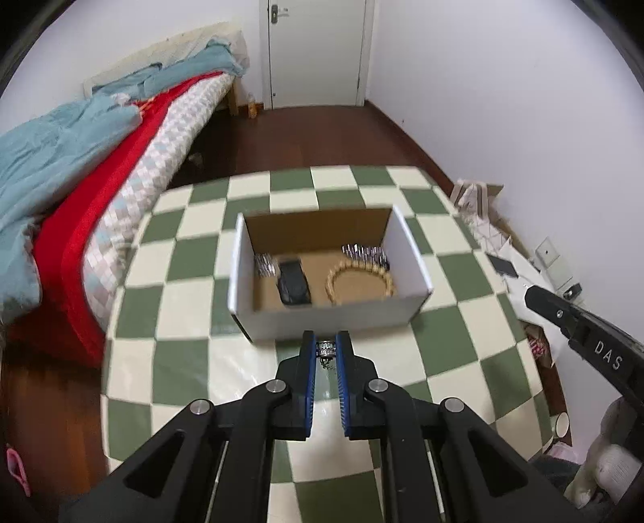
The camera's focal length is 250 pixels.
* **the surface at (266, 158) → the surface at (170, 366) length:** 135 cm.
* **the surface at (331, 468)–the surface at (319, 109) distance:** 239 cm.
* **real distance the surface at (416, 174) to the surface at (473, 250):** 21 cm.
